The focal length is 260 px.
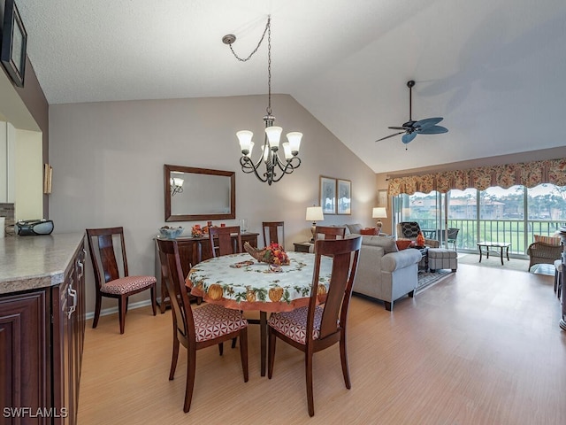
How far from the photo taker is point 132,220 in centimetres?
331

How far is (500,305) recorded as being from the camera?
333 cm

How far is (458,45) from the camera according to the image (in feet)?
11.3

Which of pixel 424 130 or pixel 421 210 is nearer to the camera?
pixel 424 130

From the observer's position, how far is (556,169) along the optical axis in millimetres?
5141

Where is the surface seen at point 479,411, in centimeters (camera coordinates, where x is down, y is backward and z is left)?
(122, -162, -121)

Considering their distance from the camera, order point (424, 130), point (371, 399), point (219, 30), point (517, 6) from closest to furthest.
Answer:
point (371, 399) → point (219, 30) → point (517, 6) → point (424, 130)

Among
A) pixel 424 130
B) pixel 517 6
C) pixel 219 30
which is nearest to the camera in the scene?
pixel 219 30

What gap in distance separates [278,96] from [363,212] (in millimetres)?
3829

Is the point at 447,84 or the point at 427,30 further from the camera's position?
the point at 447,84

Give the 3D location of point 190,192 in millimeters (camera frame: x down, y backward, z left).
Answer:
(-286, -3795, 1328)

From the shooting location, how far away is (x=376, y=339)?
2.53m

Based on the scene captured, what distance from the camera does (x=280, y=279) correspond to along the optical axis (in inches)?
70.7

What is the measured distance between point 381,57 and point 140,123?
3478mm

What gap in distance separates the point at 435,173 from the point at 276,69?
16.8 ft

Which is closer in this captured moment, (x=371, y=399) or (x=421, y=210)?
(x=371, y=399)

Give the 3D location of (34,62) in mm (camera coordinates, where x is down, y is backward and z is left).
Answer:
(-1175, -2070, 1951)

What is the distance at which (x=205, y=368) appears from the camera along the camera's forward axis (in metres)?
2.10

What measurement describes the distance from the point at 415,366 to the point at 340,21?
327 cm

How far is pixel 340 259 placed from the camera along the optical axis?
5.31ft

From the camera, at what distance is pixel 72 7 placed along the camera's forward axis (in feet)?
5.42

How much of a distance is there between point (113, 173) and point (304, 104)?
12.5 feet

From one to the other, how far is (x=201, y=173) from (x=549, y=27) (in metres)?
4.62
